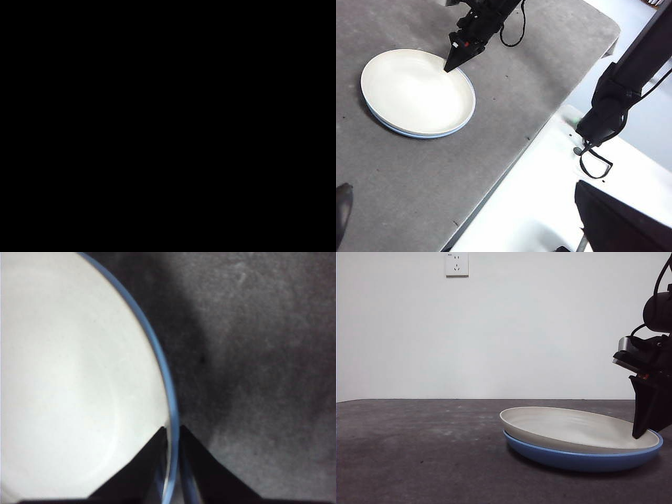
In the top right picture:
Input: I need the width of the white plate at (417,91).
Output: Approximately 20.5cm
